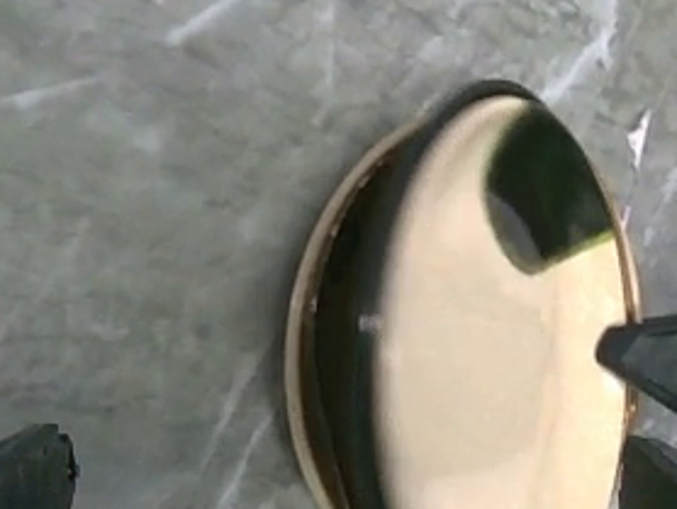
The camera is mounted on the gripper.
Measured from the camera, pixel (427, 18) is 30.3 cm away.
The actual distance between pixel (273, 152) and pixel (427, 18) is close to 7.3 cm.
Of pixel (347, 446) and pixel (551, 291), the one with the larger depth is pixel (551, 291).
